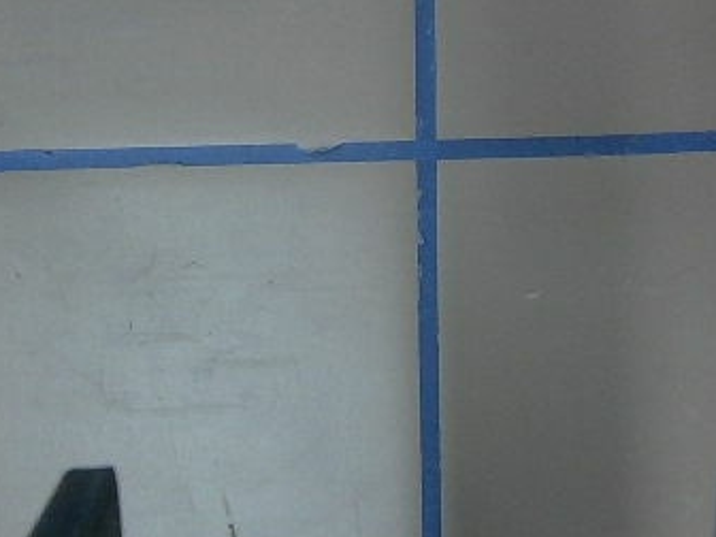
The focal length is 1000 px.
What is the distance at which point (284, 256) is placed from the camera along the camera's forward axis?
1.634ft

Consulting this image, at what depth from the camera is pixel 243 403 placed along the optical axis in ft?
1.664

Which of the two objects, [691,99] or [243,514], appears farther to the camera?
[243,514]

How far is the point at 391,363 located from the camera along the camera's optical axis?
0.502 meters

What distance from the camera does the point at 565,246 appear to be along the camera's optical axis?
0.492 m

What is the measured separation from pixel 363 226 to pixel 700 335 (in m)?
0.174

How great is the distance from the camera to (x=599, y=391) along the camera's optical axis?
1.639 feet

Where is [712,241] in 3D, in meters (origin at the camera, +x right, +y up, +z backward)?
(0.173, 0.013, -0.490)

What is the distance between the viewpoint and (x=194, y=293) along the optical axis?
0.502 meters

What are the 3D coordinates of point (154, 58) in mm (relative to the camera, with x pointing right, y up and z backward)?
(-101, 104, -490)

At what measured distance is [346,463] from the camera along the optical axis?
508mm

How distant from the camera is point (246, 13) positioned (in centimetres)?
48.6

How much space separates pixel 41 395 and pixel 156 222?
0.353ft

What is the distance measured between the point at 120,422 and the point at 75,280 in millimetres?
76

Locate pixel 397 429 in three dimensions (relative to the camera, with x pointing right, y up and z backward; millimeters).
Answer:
(20, -81, -506)

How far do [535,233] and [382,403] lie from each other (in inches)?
4.51

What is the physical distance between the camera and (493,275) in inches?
19.50

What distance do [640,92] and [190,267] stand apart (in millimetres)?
237

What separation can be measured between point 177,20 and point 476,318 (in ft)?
0.684
